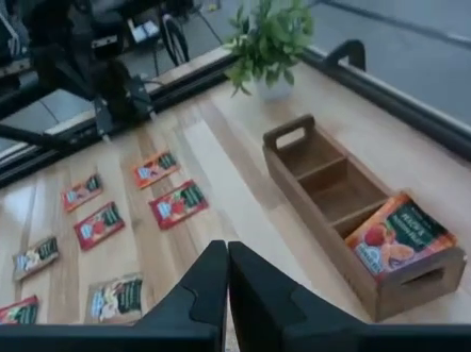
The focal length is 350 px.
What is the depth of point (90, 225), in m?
0.535
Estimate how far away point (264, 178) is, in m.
0.483
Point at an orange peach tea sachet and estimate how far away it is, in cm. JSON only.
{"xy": [399, 237], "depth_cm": 30.0}
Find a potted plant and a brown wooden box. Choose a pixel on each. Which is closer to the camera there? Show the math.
Potted plant: at (273, 32), depth ≈ 51.3 cm
Brown wooden box: at (333, 189), depth ≈ 41.4 cm
Compare the depths: 41.4 < 51.3
Closer to the camera: brown wooden box
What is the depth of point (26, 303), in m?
0.463
